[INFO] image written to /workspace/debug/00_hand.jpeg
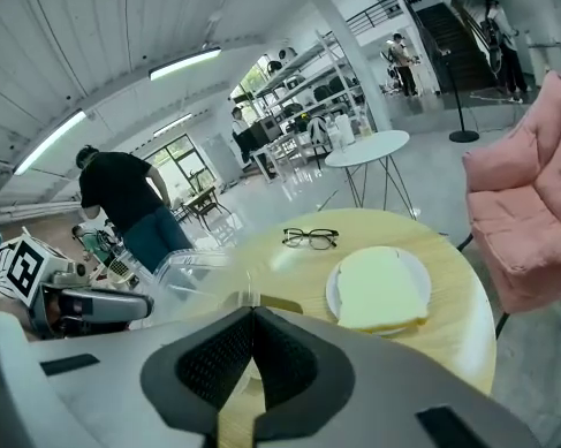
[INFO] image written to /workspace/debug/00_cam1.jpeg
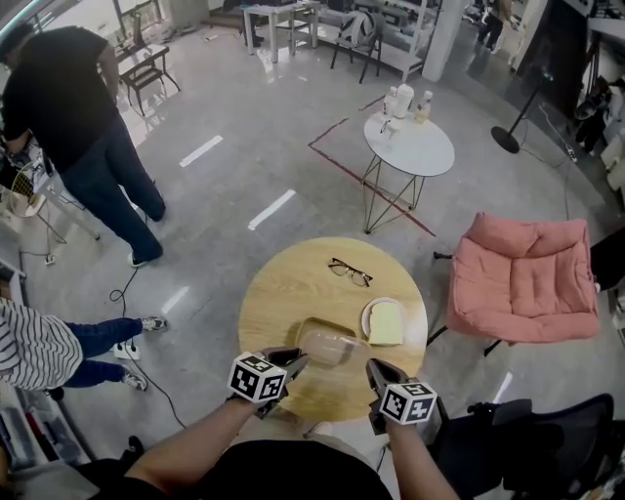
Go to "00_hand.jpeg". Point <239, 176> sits 5.29 metres from the camera.
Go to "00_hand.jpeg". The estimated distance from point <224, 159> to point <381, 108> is 4.27 metres.
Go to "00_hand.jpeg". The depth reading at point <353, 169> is 2.42 metres.
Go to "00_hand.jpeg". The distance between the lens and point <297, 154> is 4.31 metres.
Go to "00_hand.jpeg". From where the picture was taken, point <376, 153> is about 0.80 metres away.
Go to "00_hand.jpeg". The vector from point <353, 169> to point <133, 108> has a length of 4.30 metres.
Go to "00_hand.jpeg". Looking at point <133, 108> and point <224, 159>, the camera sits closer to point <133, 108>.
